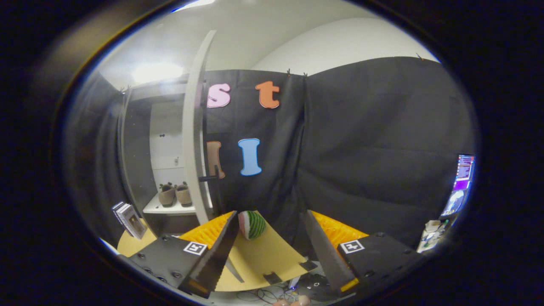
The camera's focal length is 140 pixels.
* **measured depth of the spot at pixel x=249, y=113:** 87cm
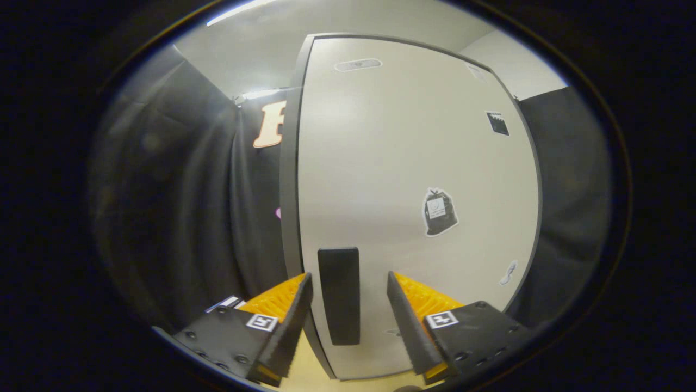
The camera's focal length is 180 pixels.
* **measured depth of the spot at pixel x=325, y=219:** 14cm
